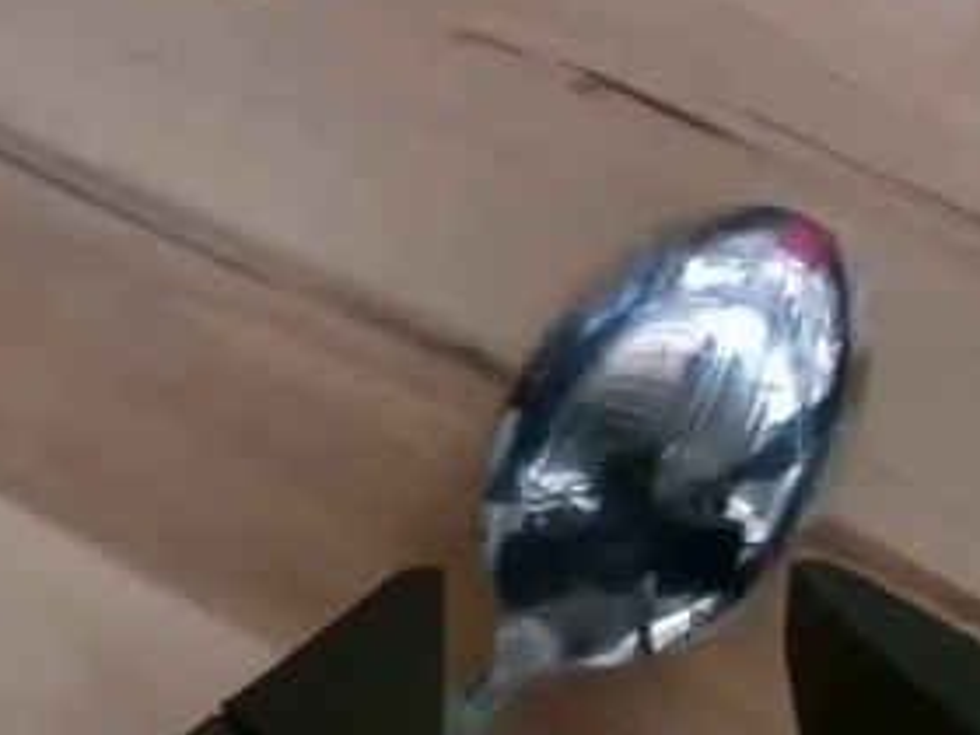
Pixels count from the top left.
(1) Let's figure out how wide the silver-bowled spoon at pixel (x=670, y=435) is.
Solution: 3.5 centimetres
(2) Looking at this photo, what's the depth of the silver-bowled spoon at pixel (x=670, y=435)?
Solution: 12.6 centimetres
